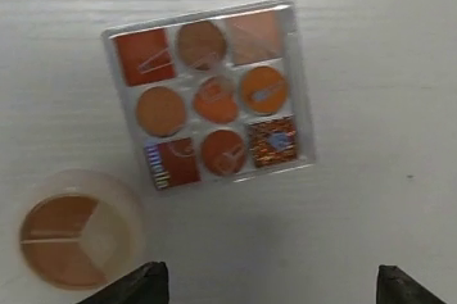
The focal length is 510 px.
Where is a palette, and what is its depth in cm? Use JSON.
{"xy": [207, 99], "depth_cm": 19.7}
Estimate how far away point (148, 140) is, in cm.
20.0
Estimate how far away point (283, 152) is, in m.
0.213
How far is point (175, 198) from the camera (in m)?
0.213
